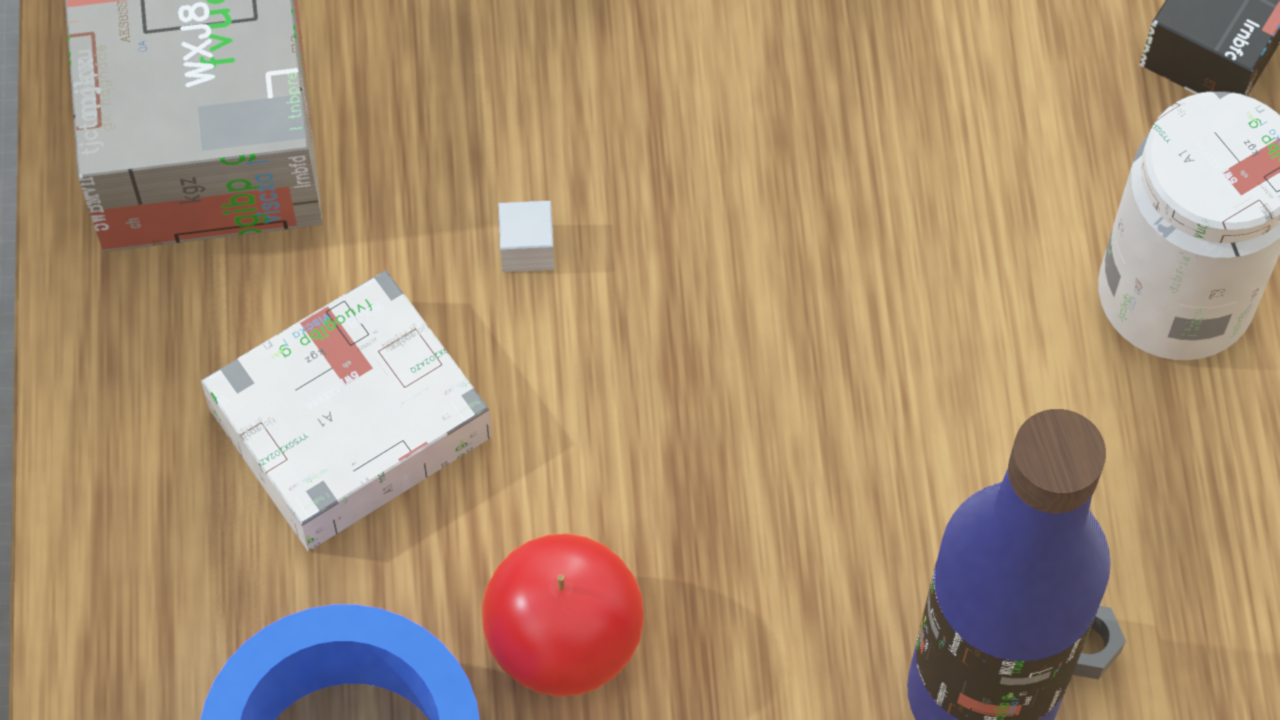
<question>Say how far the bottle at 1016,582 is from the surface at 1262,506. Answer in m. Roughly is fine.</question>
<answer>approximately 0.2 meters</answer>
<question>Guess how far the block at 526,236 is from the lens. Answer in m. Roughly is fine.</question>
<answer>approximately 1.2 meters</answer>
<question>Along the viewing direction, how far away is the bottle at 1016,582 in m? Roughly is fine.</question>
<answer>approximately 1.0 meters</answer>
<question>The surface at 7,117 closer than the surface at 1249,445? (yes/no)</question>
<answer>no</answer>
<question>Give me the range from the camera to the jar at 1196,228. Answer in m. Roughly is fine.</question>
<answer>approximately 1.1 meters</answer>
<question>Say the depth of the box at 347,409. Answer in m. Roughly is fine.</question>
<answer>approximately 1.2 meters</answer>
<question>I'd like to know the distance between the box at 347,409 and the jar at 1196,228. Answer in m. Roughly is fine.</question>
<answer>approximately 0.3 meters</answer>
<question>Distance, the surface at 1216,49 to the block at 526,236 in m? Roughly is fine.</question>
<answer>approximately 0.3 meters</answer>
